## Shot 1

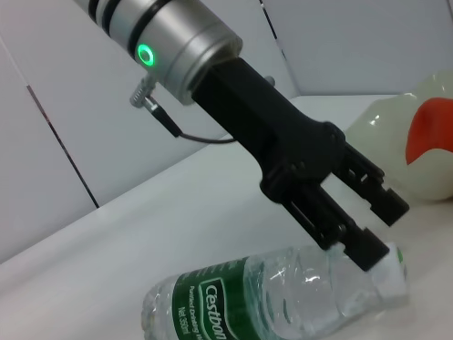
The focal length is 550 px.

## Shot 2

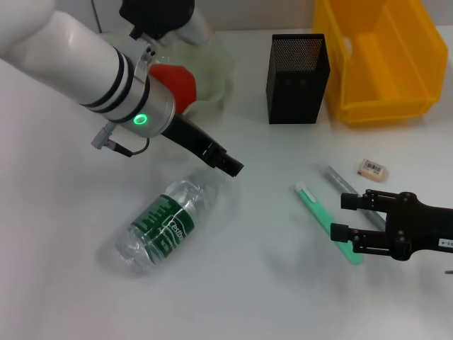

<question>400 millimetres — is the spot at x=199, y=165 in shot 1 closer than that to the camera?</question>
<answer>No</answer>
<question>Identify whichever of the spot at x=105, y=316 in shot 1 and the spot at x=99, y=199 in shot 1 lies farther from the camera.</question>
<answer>Between the spot at x=99, y=199 in shot 1 and the spot at x=105, y=316 in shot 1, the one that lies farther from the camera is the spot at x=99, y=199 in shot 1.</answer>
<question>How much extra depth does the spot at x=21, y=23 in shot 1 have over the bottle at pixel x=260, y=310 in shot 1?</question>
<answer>Depth-wise, the spot at x=21, y=23 in shot 1 exceeds the bottle at pixel x=260, y=310 in shot 1 by 450 millimetres.</answer>
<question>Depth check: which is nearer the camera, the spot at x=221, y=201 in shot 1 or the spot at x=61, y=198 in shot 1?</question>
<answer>When the spot at x=221, y=201 in shot 1 and the spot at x=61, y=198 in shot 1 are compared by distance to the camera, the closer is the spot at x=221, y=201 in shot 1.</answer>
